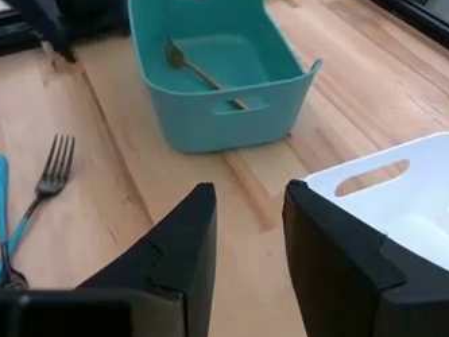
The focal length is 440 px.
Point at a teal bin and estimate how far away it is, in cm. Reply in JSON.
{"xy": [198, 8], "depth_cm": 49.2}
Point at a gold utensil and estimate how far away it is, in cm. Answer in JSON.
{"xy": [178, 62], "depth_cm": 47.7}
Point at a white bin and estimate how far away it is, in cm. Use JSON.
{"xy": [436, 208], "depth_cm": 31.9}
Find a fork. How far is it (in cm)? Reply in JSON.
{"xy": [58, 163], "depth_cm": 37.5}
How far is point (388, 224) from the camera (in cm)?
32.3
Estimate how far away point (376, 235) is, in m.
0.077
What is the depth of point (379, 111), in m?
0.426
